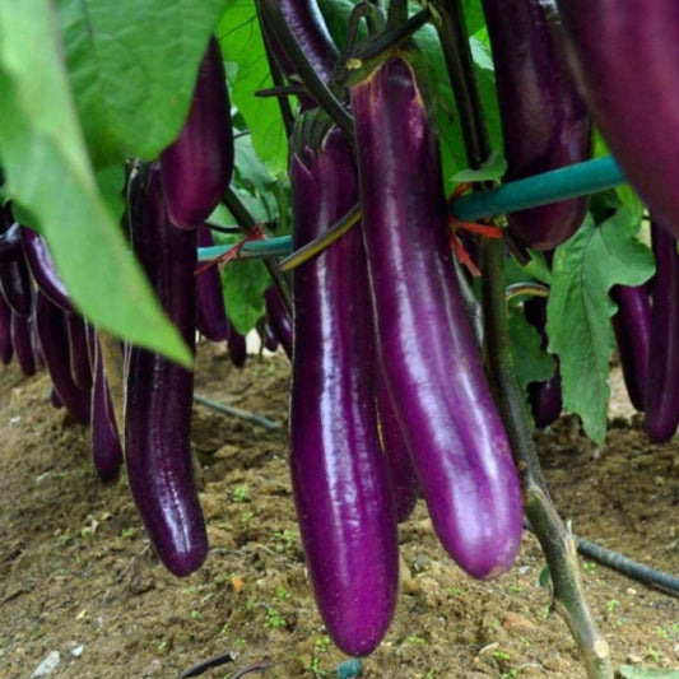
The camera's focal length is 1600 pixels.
The long purple eggplant at (339, 412), length end to end? Report lengths in mm. Tell me briefly. From one end to the other, the long purple eggplant at (339, 412) is roughly 246 mm.
What's the distance to the plant stalk at (531, 471) from the camera position? Report lengths in mm. Tell me briefly. Looking through the camera, the plant stalk at (531, 471) is about 846 mm away.
